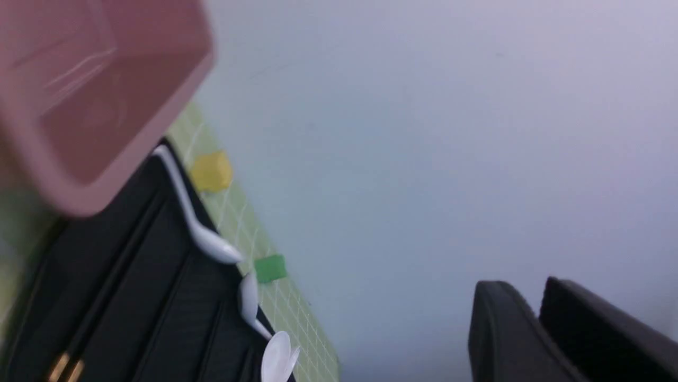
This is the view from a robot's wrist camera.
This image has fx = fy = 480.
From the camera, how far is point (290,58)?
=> roughly 60.2 centimeters
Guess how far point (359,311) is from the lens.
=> roughly 90.6 centimeters
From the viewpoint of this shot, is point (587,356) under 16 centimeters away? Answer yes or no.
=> yes
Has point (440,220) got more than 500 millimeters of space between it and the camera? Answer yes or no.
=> yes
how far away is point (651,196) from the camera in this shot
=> roughly 74.8 centimeters
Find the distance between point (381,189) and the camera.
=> roughly 73.2 centimeters
